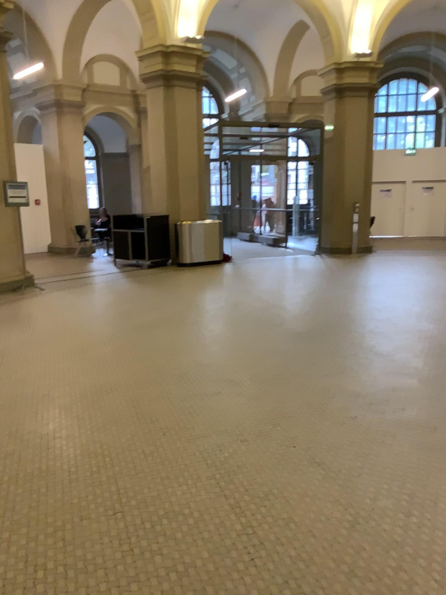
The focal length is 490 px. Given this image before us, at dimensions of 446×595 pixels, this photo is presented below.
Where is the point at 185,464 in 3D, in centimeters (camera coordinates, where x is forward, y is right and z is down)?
(280, -22, 96)

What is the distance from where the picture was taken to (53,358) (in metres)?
4.67

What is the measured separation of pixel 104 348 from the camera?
16.2 ft

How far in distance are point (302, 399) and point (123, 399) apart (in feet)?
4.41

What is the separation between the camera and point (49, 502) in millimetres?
2471

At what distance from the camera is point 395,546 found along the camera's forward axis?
2127 mm

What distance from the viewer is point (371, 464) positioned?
2.76 m

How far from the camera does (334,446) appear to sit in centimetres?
297

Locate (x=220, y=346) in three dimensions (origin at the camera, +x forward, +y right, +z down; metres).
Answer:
(4.97, -0.03, 0.51)

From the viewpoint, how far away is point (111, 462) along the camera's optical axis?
282cm

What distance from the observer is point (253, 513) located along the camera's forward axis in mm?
2354

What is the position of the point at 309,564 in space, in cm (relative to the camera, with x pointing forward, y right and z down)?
(203, 35, 111)

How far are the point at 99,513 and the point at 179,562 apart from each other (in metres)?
0.53

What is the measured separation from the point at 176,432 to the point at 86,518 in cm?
93

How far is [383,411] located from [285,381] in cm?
87

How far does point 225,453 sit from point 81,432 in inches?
38.4

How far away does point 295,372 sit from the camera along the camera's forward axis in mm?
4254
